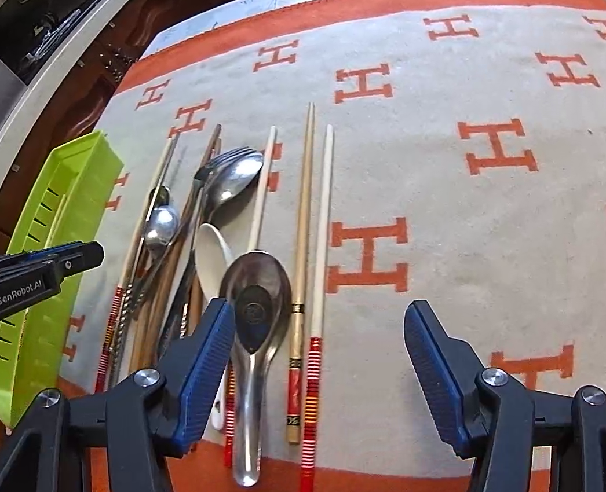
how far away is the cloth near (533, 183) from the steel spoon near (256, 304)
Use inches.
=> approximately 7.0 inches
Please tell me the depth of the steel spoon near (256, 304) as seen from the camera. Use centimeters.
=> approximately 19.4 centimeters
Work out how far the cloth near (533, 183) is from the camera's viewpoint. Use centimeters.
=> approximately 17.9 centimeters
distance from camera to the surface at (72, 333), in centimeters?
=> approximately 26.6 centimeters
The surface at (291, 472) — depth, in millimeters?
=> approximately 162 millimeters
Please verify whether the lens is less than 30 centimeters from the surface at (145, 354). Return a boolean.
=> true
